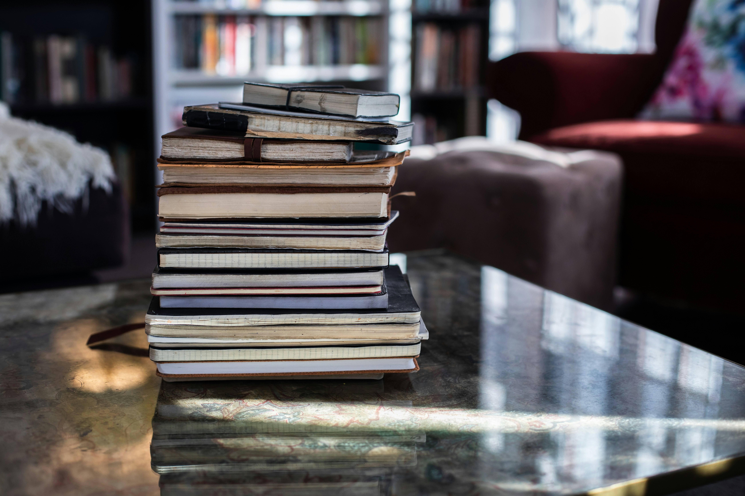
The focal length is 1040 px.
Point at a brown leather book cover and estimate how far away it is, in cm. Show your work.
Location: (267, 190)
Edges: (158, 190), (388, 190)
Size in pixels = 388 − 158 = 230 px
Real size ≈ 20.4 cm
Depth = focal length × real size / size in pixels = 1040 × 20.4 / 230 = 92.2 cm
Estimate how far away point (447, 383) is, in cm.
95.1
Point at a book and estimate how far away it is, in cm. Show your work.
Location: (293, 340)
Edges: (147, 338), (427, 334)
Size in pixels = √((427 − 147)² + (338 − 334)²) = 280 px
Real size ≈ 25.1 cm
Depth = focal length × real size / size in pixels = 1040 × 25.1 / 280 = 93.2 cm
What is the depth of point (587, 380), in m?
0.956
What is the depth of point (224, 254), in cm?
91.9
